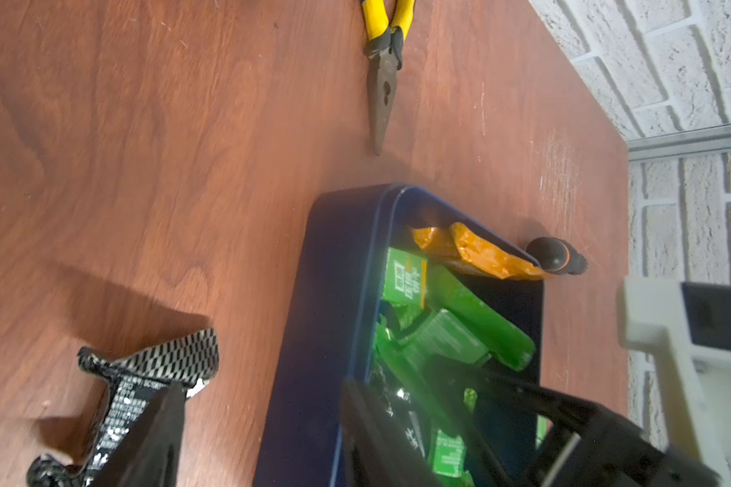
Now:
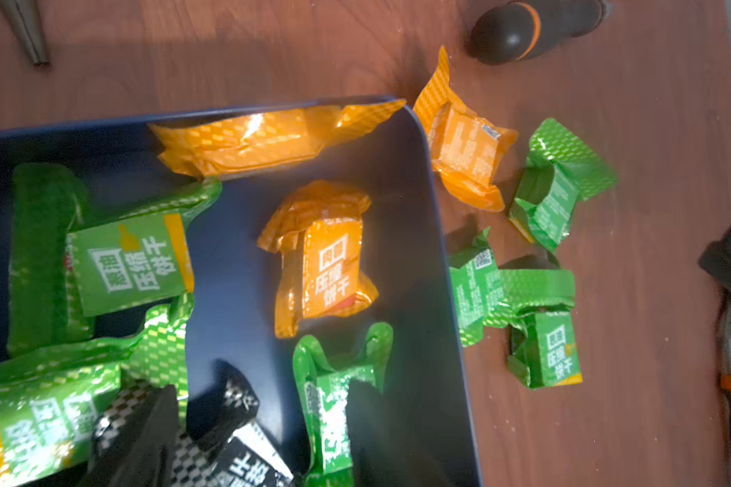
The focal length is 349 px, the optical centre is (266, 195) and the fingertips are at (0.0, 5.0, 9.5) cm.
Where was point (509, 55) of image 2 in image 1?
[549, 267]
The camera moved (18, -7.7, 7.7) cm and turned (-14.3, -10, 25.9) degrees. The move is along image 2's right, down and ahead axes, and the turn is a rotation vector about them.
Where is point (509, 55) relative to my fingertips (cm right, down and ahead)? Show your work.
Match in image 1: (549, 267)
Lens distortion: small
Corrected for the turn = (549, 267) rotated by (14.3, 10, -25.9) degrees = (660, 12)
Shift in x = 660 - 509 = 151 px
Pixels from centre = 660 - 266 = 394 px
Depth = (focal length * move right - pixels from centre * move ahead) / shift = (349 * 18 - 394 * 7.7) / 151 = (6282 - 3033.8) / 151 = 3248.2 / 151 = 21.5 cm
Right of the camera ≈ 15.0 cm
Down from the camera ≈ -8.1 cm
From the fingertips = (right, down, depth) - fingertips = (15.0, -8.1, 21.5) - (0.0, 5.0, 9.5) = (15.0, -13.1, 12.0) cm
Would closing now pinch that exact spot? no
